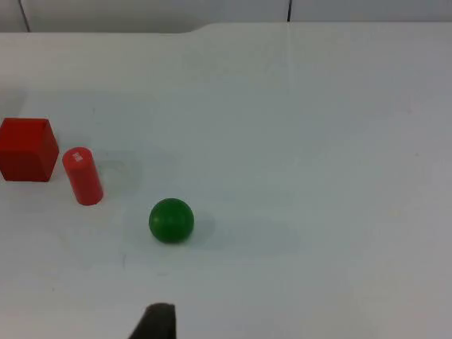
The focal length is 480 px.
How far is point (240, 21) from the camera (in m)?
0.73
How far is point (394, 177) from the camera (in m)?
0.52
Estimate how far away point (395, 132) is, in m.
0.56
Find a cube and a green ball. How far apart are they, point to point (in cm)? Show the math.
Cube: at (25, 150), depth ~ 49.3 cm
Green ball: at (171, 218), depth ~ 44.9 cm
Offset across the image ~ 16.4 cm
Depth offset = 49.3 - 44.9 = 4.4 cm
Straight-line distance = sqrt(offset across the image**2 + depth offset**2) = sqrt(16.4**2 + 4.4**2) = 17.0 cm
